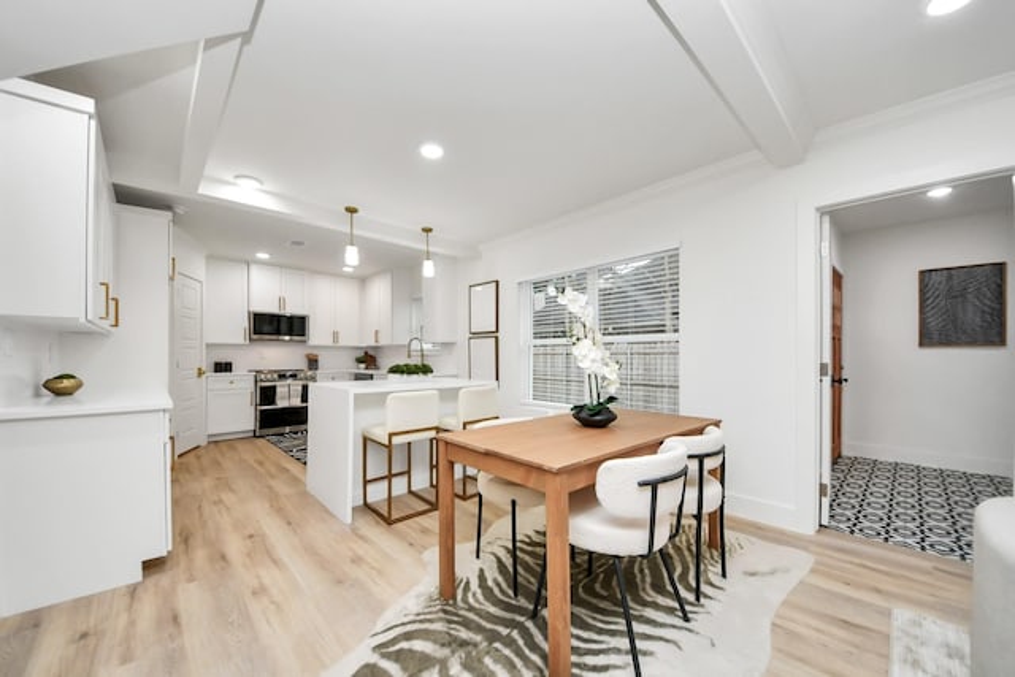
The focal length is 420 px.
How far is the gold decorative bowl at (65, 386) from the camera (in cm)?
229.9
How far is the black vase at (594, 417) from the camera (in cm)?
226.2
